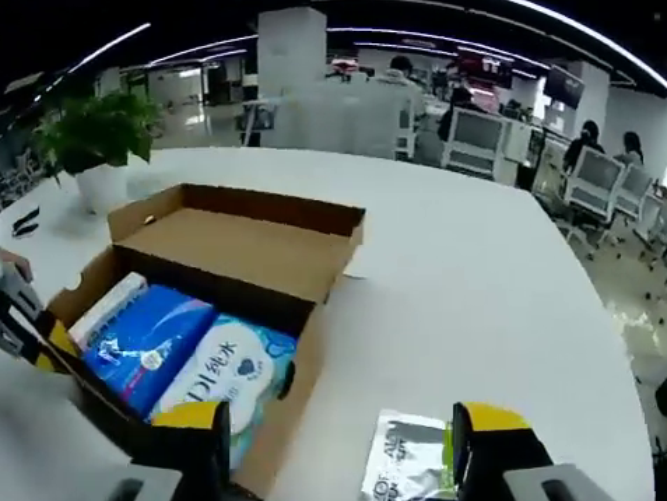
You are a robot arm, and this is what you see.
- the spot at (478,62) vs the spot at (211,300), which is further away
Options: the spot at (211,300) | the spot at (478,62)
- the spot at (478,62)
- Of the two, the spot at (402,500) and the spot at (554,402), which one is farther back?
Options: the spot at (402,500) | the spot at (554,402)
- the spot at (554,402)
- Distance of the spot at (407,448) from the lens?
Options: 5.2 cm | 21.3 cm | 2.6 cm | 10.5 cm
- 21.3 cm
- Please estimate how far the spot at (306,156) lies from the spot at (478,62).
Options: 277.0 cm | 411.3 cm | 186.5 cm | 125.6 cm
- 277.0 cm
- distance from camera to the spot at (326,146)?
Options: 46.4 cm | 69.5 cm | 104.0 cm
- 104.0 cm
